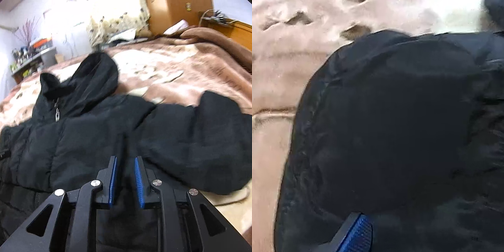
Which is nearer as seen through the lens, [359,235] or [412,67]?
[359,235]

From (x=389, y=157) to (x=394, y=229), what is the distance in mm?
31

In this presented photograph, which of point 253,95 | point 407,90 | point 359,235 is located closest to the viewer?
point 359,235

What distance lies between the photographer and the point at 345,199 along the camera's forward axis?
12.7cm

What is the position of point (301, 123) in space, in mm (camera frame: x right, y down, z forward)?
(-43, -1, 156)

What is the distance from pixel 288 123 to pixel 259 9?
0.657 feet

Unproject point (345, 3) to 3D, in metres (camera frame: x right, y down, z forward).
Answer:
(-0.043, -0.134, 0.300)

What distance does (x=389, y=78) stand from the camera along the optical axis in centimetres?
13.2

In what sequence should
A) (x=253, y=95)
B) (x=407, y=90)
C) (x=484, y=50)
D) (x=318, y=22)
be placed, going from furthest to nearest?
(x=318, y=22) → (x=253, y=95) → (x=484, y=50) → (x=407, y=90)

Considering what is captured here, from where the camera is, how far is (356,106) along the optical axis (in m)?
0.134

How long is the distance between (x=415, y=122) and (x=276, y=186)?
0.401 ft

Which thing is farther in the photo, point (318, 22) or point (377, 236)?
point (318, 22)

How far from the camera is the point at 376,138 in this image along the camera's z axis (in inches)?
4.98

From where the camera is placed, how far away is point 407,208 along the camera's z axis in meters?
0.120

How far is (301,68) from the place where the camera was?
24.6 centimetres

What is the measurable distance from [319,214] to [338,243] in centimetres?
3.6

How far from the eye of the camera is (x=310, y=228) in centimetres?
12.8

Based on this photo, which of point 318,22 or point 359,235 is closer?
point 359,235

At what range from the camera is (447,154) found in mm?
120

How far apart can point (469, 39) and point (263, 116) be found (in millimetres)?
175

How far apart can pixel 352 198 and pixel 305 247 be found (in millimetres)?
34

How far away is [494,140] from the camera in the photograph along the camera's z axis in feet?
0.384

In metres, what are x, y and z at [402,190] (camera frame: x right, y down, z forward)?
(0.010, 0.027, 0.121)
